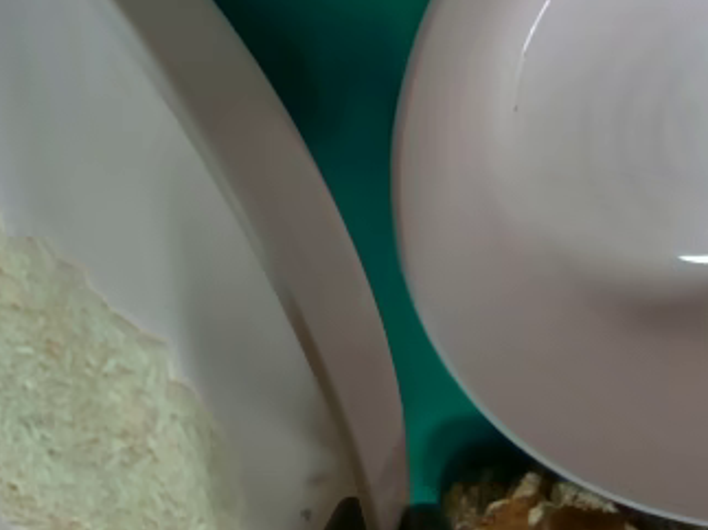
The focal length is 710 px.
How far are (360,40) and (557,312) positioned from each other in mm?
65

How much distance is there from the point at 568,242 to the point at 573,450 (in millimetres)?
43

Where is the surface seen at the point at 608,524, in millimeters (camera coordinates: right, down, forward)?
(57, 58, 155)

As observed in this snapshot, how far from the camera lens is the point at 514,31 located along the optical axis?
0.421ft

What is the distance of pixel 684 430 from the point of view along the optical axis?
12.6 cm

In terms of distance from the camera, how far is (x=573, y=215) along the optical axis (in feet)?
0.46

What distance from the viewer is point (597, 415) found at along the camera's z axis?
0.406 ft

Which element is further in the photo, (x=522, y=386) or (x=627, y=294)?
(x=627, y=294)

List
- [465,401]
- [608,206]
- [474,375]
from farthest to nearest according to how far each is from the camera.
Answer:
1. [465,401]
2. [608,206]
3. [474,375]

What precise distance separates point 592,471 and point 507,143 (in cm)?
6.2

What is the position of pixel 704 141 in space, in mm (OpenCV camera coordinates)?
(67, -24, 133)

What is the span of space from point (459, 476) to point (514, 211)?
0.266 ft

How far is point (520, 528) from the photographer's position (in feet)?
0.56

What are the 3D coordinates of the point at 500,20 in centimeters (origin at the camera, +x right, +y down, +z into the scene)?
(2.6, -4.4, 12.7)

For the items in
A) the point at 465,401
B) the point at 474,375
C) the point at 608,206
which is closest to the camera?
the point at 474,375

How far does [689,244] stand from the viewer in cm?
14.1

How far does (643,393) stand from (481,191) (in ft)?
0.16

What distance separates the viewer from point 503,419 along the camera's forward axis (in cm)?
11.6

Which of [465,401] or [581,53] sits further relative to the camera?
[465,401]

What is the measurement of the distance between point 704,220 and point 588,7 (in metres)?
0.05

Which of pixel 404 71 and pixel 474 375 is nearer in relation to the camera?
pixel 474 375

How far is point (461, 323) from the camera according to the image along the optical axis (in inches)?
4.64

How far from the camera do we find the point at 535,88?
0.434ft
